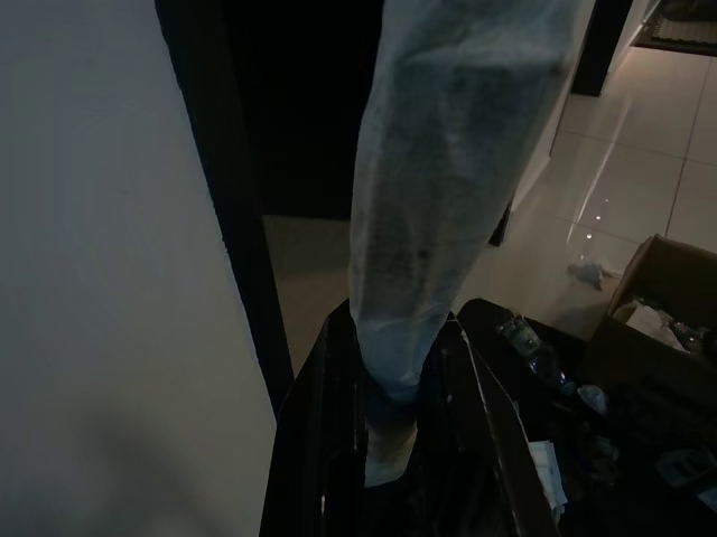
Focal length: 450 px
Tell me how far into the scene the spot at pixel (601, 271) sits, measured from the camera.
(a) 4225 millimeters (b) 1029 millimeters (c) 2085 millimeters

b

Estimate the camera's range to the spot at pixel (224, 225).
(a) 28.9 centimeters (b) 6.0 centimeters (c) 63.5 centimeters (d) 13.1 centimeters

a

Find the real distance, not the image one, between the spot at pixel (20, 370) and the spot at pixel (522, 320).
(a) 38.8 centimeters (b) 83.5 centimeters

b

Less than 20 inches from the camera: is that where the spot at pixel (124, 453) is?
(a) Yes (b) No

a

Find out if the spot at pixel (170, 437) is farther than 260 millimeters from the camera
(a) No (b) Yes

b

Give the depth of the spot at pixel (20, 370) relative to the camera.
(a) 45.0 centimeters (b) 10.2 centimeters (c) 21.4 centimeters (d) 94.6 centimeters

c

